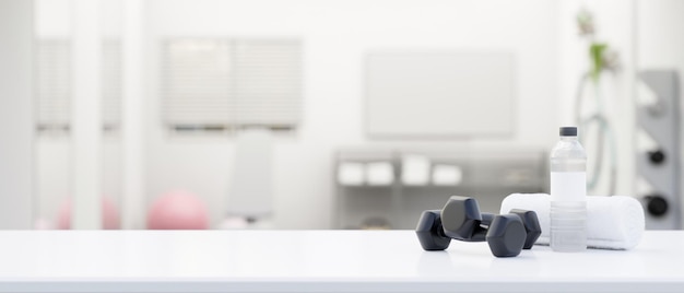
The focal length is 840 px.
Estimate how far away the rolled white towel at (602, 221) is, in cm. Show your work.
Endpoints: (499, 211), (645, 216)
Real span: about 22.7 cm
Apparent span = sqrt((645 - 499)^2 + (216 - 211)^2) = 146 px
Distance from the camera = focal length * real span / apparent span = 840 * 22.7 / 146 = 130.6 cm
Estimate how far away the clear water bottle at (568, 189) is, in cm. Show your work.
Endpoints: (568, 126), (568, 251)
Real span: about 19.2 cm
Apparent span = 251 - 126 = 125 px
Distance from the camera = focal length * real span / apparent span = 840 * 19.2 / 125 = 129.0 cm
